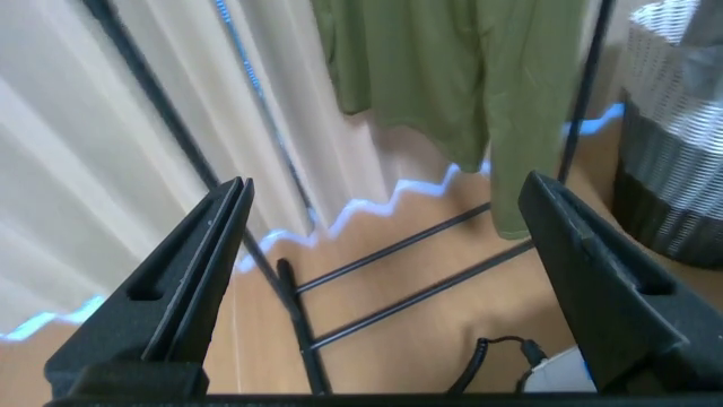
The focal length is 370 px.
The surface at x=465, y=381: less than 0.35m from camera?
No
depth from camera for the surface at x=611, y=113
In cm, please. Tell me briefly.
In this image, the depth of the surface at x=611, y=113 is roughly 115.8cm.
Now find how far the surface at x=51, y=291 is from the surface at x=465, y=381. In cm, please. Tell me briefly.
Straight-line distance, the surface at x=465, y=381 to the surface at x=51, y=291: 106.9cm.
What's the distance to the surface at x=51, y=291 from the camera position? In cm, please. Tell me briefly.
The surface at x=51, y=291 lies at roughly 96.6cm from the camera.
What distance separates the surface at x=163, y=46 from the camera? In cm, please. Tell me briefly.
The surface at x=163, y=46 appears at a camera distance of 70.5cm.
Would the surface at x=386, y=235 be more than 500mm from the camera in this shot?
Yes
